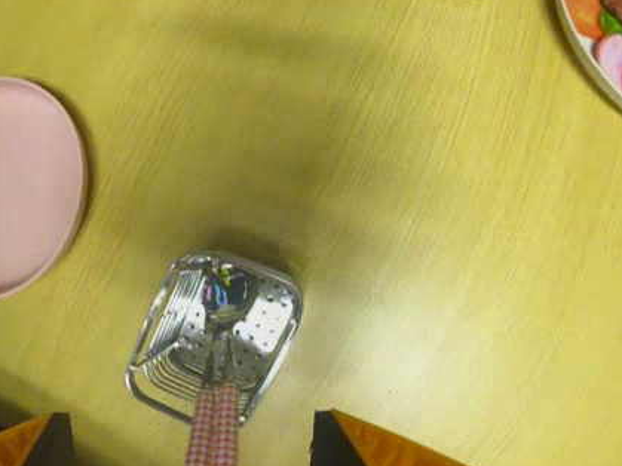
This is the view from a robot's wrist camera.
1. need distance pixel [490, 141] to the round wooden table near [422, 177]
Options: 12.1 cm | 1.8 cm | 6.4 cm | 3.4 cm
6.4 cm
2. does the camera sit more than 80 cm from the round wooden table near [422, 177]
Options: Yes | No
No
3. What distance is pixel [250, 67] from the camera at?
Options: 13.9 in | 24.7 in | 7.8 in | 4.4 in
13.9 in
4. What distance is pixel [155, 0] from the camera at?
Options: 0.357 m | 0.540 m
0.357 m
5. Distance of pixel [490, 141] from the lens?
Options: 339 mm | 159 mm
339 mm
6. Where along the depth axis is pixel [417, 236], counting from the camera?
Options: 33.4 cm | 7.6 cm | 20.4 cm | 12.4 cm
33.4 cm
